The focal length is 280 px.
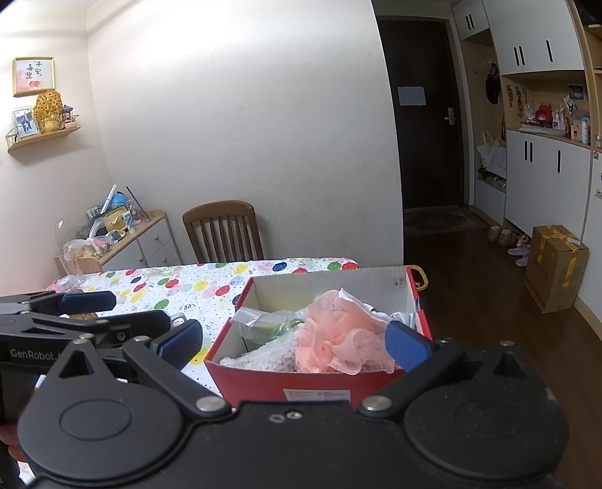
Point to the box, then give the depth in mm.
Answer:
(286, 381), 279 mm

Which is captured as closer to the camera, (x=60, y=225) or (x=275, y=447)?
(x=275, y=447)

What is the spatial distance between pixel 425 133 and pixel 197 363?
280.0cm

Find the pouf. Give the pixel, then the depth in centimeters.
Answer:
(339, 336), 28.0 centimeters

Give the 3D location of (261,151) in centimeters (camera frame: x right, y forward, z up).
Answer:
(-18.2, 126.2, 43.3)

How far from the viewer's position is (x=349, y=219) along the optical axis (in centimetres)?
136.4

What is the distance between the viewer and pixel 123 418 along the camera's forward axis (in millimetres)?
45

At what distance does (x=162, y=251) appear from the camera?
1360mm

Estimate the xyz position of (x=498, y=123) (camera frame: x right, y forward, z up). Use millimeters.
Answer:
(1939, 2089, 1211)

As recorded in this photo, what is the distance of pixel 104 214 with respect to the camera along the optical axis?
1.130 m

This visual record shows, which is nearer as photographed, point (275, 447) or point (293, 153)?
point (275, 447)

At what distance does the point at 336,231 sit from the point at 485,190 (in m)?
1.857

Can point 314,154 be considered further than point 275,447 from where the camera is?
Yes

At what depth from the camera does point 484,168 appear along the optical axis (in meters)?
2.283

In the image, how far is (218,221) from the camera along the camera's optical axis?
4.615 ft

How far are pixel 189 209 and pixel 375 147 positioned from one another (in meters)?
0.984

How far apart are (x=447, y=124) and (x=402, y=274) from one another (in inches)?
105.81

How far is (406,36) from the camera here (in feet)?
6.738

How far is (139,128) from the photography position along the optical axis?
123.8cm
